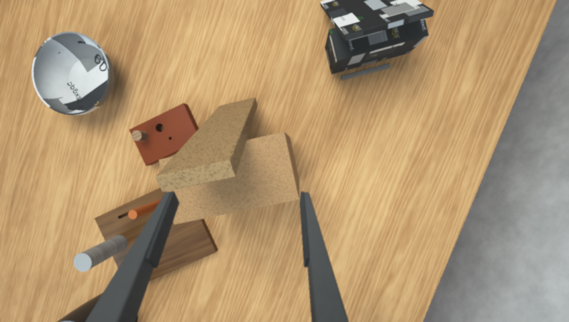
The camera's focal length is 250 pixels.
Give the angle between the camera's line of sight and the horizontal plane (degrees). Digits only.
85
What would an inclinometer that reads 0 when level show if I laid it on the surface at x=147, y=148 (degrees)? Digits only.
0
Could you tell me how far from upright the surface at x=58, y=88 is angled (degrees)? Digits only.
50
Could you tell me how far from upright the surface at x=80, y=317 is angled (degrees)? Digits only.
1
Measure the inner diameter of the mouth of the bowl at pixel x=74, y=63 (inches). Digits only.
3.8
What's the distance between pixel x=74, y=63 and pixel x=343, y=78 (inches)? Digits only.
13.8
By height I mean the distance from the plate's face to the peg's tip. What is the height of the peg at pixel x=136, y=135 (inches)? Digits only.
0.6
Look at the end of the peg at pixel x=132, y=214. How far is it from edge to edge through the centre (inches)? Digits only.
0.4
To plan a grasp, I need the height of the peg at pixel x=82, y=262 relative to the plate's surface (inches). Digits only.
2.3
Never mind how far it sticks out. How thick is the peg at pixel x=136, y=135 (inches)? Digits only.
0.5
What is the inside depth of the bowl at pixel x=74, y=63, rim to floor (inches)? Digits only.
1.0
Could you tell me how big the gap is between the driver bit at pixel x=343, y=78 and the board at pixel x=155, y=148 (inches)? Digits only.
7.5
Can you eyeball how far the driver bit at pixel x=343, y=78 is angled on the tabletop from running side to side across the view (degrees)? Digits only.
14
